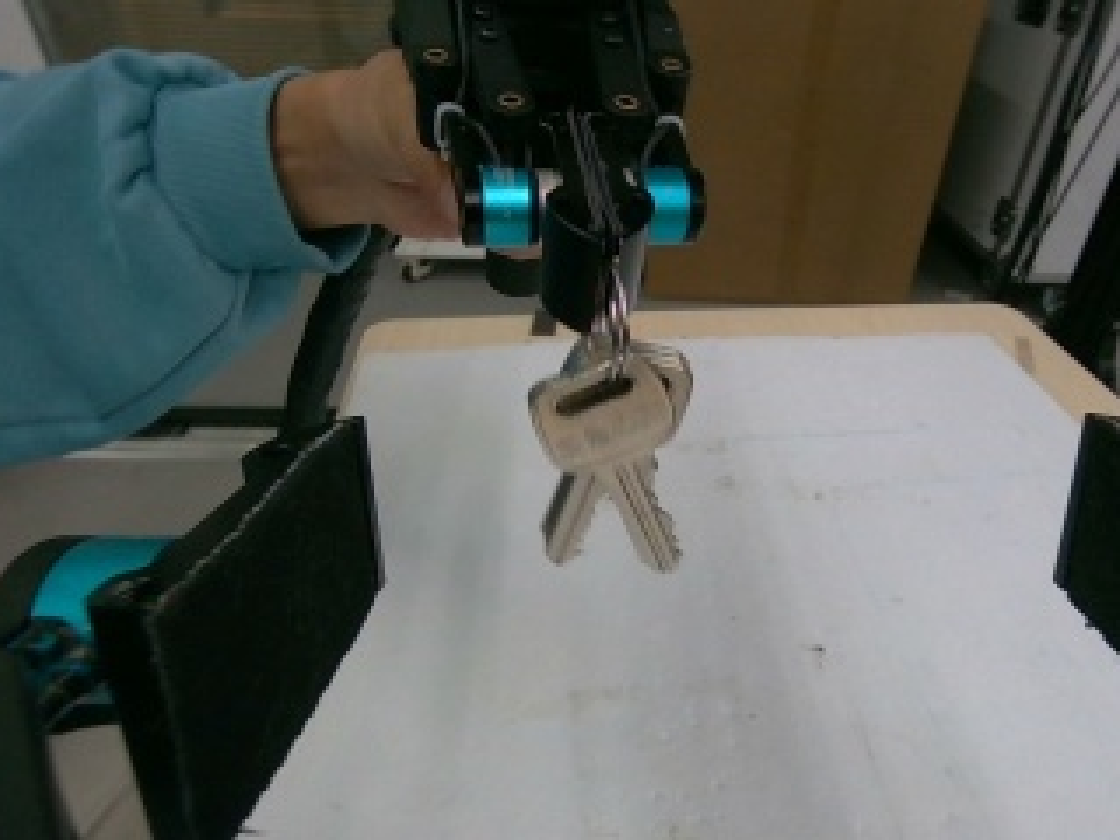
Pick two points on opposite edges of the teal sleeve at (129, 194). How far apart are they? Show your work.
Actual size ≈ 14.3 cm
Opposite edges: (129, 54), (129, 432)
Apparent size = 432 - 54 = 378 px
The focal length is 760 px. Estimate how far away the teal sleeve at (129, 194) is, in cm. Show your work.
Distance = focal length · actual size / apparent size = 760 · 14.3 / 378 = 28.8 cm
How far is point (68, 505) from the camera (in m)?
1.454
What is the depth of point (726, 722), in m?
0.329
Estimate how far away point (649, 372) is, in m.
0.131
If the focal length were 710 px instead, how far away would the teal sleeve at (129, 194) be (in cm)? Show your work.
Distance = focal length · actual size / apparent size = 710 · 14.3 / 378 = 26.9 cm
